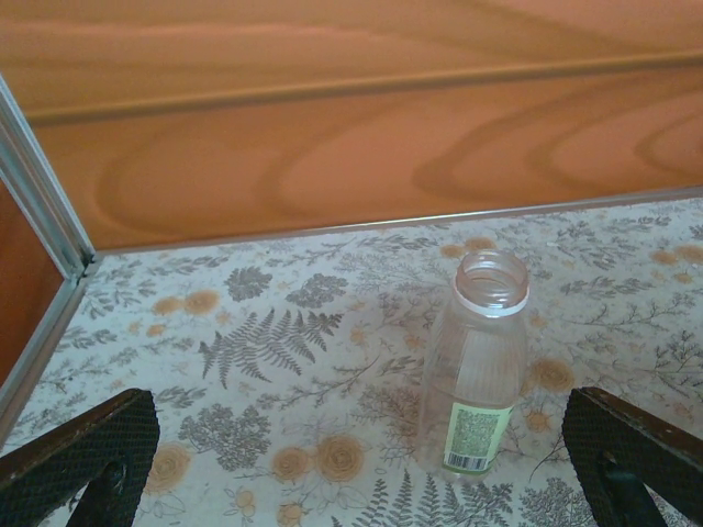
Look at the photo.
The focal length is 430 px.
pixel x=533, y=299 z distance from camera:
48.4 centimetres
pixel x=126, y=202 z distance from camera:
58.7 centimetres
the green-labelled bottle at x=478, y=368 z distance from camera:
24.1 centimetres
